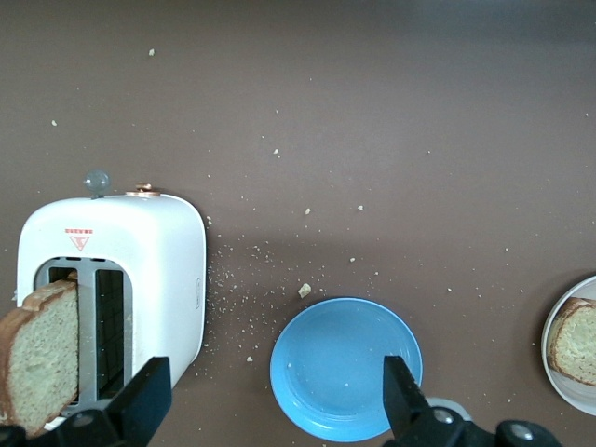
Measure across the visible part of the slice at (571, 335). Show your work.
Actual size ~ 10.4 cm
Edge pixels: (571, 298), (571, 378)
Size in pixels = 378 - 298 = 80 px
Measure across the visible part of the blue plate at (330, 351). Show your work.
Actual size ~ 19.6 cm
Edge pixels: (302, 427), (386, 308)
Size in pixels = sqrt((386 - 302)**2 + (427 - 308)**2) = 146 px
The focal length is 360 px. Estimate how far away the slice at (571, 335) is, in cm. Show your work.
Distance from the camera = focal length * actual size / size in pixels = 360 * 10.4 / 80 = 46.8 cm
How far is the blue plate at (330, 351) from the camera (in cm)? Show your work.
Distance from the camera = focal length * actual size / size in pixels = 360 * 19.6 / 146 = 48.3 cm
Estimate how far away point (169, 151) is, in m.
0.46
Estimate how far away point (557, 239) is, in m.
0.47
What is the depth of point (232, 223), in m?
0.47
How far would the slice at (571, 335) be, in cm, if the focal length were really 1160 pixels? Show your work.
Distance from the camera = focal length * actual size / size in pixels = 1160 * 10.4 / 80 = 150.8 cm
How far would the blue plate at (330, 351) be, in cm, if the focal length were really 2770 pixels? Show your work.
Distance from the camera = focal length * actual size / size in pixels = 2770 * 19.6 / 146 = 371.9 cm
